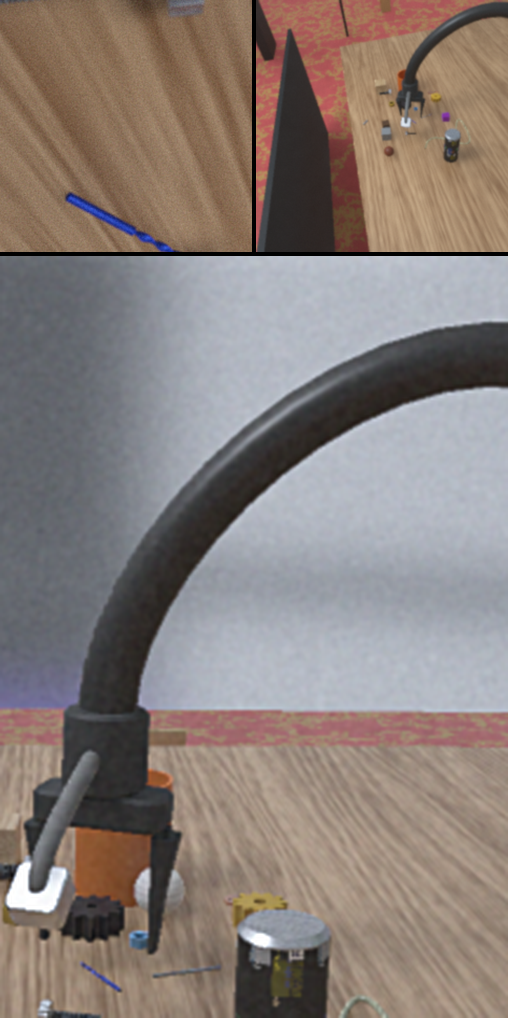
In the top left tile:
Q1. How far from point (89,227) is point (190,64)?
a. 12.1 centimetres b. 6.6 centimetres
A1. b

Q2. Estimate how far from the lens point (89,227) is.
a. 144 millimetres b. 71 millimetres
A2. a

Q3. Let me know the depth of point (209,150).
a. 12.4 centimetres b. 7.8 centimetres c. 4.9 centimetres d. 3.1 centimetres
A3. a

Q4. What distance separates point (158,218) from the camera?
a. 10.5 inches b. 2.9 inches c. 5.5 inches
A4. c

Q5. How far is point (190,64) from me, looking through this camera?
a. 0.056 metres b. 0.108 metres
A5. b

